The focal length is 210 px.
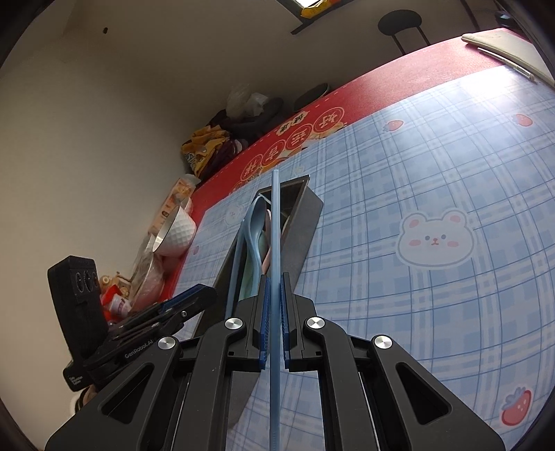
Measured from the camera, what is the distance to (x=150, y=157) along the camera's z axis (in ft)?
2.918

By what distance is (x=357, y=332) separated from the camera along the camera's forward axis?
139 mm

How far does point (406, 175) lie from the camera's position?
0.576 ft

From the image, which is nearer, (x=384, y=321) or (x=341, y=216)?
(x=384, y=321)

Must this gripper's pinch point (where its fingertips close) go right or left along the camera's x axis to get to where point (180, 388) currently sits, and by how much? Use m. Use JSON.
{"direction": "left", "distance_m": 0.034}

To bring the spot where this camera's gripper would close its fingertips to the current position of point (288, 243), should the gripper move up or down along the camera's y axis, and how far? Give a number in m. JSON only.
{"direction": "up", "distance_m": 0.025}

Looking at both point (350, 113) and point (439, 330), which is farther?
point (350, 113)

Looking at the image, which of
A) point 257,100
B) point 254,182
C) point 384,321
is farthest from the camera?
point 257,100

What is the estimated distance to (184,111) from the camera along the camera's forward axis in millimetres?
1088

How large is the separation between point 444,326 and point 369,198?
0.140 meters

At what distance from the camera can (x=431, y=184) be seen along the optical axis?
0.150 metres

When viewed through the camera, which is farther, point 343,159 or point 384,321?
point 343,159

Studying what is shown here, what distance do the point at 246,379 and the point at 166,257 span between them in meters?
0.494

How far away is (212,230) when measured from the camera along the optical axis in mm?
461

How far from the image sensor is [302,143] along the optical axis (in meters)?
0.371

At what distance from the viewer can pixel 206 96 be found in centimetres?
111.0

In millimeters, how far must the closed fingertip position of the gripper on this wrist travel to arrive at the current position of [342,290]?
71

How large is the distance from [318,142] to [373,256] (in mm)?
236

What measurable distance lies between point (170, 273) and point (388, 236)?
1.811ft

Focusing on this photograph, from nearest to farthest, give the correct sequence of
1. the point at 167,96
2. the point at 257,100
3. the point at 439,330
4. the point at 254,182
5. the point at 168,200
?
the point at 439,330 → the point at 254,182 → the point at 168,200 → the point at 257,100 → the point at 167,96

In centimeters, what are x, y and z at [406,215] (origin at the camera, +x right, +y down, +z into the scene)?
(11.4, -1.3, 15.8)

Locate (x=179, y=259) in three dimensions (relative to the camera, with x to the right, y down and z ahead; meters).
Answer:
(-0.257, 0.077, 0.539)

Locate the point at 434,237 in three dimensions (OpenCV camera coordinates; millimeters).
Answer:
(122, 5, 130)

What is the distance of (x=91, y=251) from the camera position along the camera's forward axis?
608mm

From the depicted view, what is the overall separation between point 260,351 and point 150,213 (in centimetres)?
95.9

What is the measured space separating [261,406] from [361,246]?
17.8cm

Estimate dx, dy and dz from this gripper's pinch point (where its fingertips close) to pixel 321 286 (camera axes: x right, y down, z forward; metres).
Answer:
(0.042, 0.014, 0.058)
